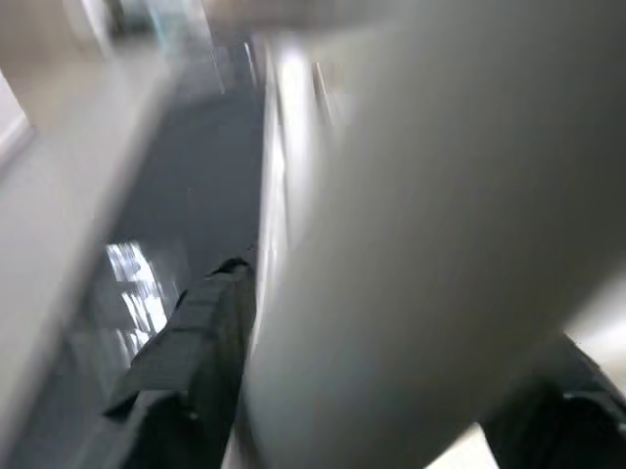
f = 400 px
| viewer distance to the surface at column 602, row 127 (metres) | 0.068 |
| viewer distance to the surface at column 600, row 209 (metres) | 0.079 |
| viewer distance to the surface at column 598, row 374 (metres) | 0.077 |
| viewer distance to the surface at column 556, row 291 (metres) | 0.102 |
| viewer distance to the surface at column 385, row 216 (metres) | 0.088 |
